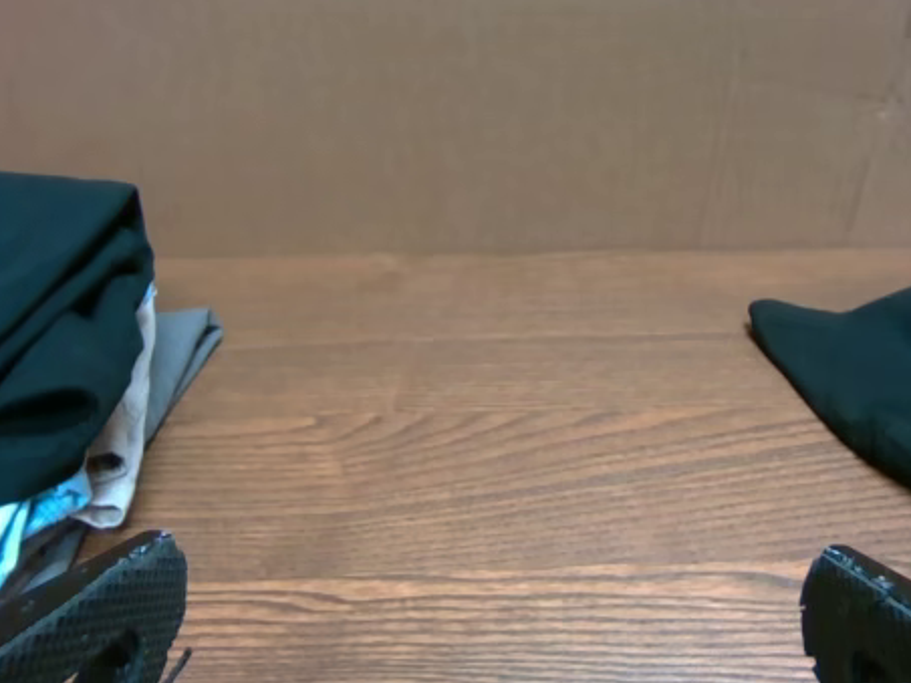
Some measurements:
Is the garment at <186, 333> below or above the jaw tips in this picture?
Above.
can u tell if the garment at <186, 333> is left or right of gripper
Left.
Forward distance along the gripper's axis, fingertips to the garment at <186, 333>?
About 317 mm.
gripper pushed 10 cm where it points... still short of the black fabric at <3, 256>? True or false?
True.
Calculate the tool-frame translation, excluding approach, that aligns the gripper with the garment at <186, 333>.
Left 208 mm / down 115 mm.
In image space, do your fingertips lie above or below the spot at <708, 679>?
Above.
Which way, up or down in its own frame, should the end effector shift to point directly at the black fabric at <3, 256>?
Down.
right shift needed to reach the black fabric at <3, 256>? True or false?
False.
